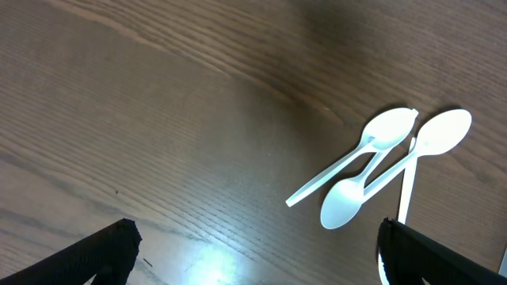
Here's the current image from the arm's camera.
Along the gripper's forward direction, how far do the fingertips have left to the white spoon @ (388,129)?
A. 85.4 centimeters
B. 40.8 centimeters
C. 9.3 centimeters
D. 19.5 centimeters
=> D
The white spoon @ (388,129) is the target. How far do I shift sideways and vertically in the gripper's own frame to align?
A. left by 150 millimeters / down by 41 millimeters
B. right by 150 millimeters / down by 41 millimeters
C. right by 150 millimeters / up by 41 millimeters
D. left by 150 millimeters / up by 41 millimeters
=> B
